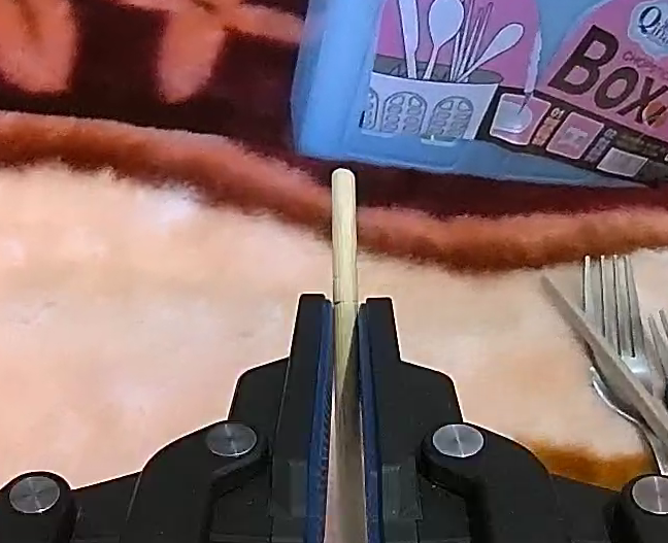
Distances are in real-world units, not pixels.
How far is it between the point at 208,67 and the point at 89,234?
0.10 m

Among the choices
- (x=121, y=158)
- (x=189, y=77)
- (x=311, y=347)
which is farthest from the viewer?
(x=189, y=77)

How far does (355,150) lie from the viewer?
0.725 feet

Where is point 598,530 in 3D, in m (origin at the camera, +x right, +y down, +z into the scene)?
(0.032, 0.034, 0.071)

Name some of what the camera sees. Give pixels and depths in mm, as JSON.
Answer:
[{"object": "chopstick", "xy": [342, 238], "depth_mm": 140}]

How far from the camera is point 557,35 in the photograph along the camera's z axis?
0.18 m

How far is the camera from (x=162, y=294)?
0.551ft

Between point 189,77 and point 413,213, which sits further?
point 189,77

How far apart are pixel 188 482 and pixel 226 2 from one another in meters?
0.24

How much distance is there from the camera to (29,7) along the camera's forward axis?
230 mm

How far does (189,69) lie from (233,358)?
0.12 metres

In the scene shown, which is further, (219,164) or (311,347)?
(219,164)

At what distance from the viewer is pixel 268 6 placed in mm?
268

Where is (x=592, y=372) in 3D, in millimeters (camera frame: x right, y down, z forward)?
(78, 33, 183)

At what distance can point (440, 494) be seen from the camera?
77 mm

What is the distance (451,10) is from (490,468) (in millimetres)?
143

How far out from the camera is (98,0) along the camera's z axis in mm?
243

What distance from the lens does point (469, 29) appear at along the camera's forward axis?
0.591 feet
